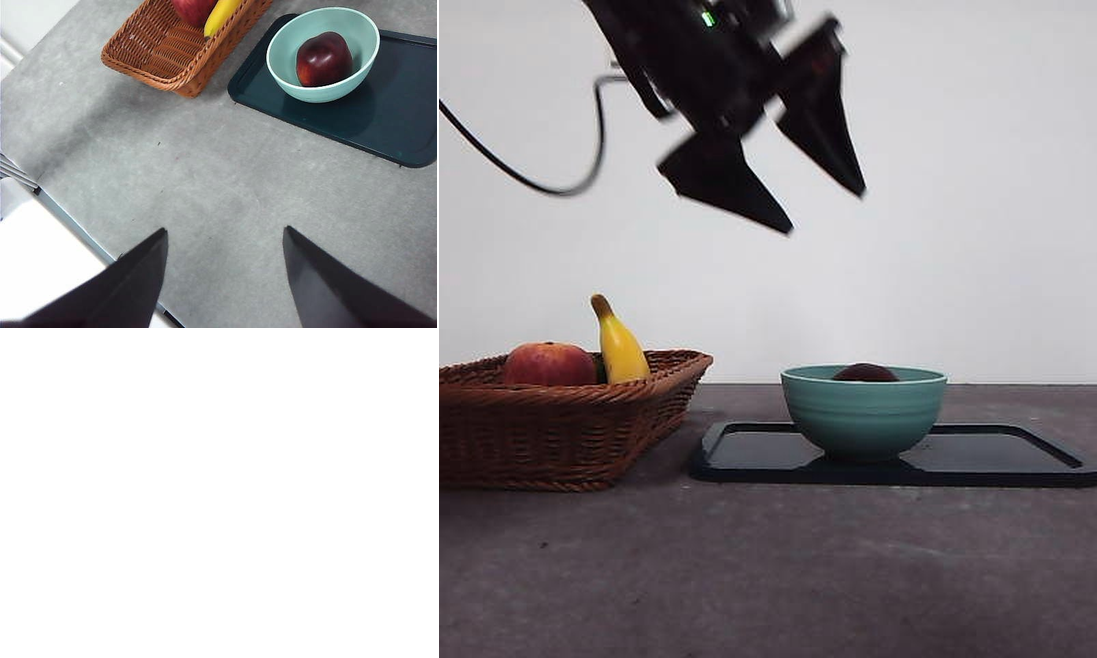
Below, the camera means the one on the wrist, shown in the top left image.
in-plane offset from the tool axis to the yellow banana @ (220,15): 1 centimetre to the left; 11 centimetres up.
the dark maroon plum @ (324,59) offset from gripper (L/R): 11 centimetres to the right.
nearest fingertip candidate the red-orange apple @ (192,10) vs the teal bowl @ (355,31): The teal bowl.
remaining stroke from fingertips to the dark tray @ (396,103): 24 centimetres.
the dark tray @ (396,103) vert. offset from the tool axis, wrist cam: 1 centimetre up.
